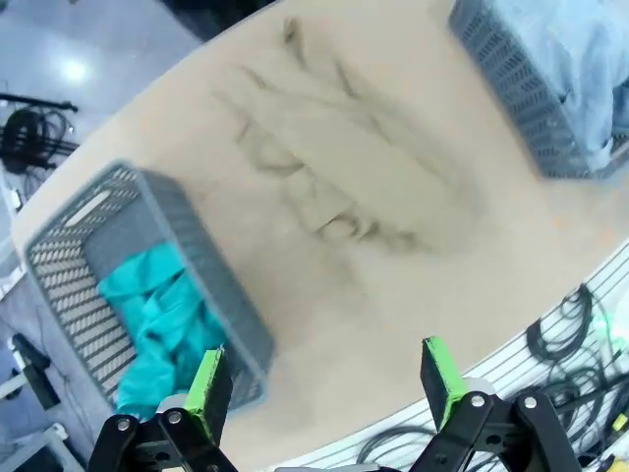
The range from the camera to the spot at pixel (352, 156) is 384 millimetres.
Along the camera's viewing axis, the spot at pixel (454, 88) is 427 millimetres out.
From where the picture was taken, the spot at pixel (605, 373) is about 573 millimetres away.
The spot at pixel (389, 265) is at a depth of 452 millimetres.
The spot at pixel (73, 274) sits 425 millimetres from the camera.
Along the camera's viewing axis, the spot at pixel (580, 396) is 566 millimetres out.
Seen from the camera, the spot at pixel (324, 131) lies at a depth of 389 millimetres.
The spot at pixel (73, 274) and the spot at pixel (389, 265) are 443 millimetres apart.
